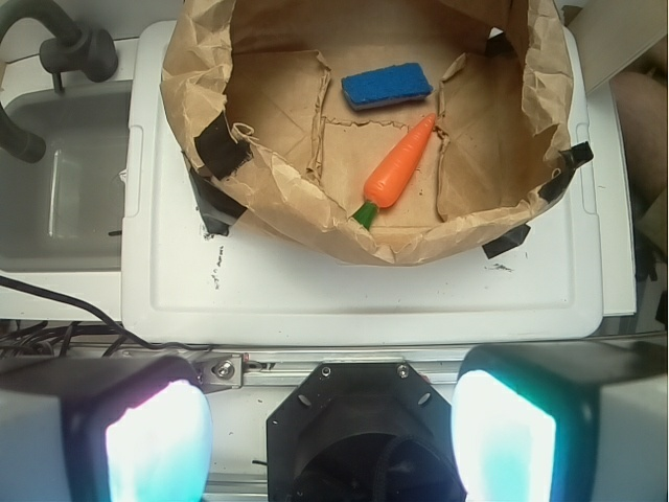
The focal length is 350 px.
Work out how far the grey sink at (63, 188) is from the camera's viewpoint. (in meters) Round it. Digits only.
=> 0.37
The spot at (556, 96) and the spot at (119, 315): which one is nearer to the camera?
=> spot at (556, 96)
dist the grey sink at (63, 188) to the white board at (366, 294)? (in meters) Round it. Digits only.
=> 0.35
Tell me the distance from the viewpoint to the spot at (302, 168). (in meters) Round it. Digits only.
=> 0.29
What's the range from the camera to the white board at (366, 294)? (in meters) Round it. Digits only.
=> 0.29
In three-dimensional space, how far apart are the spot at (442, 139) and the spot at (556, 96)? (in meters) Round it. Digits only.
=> 0.11
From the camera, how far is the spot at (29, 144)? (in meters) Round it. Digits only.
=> 0.25
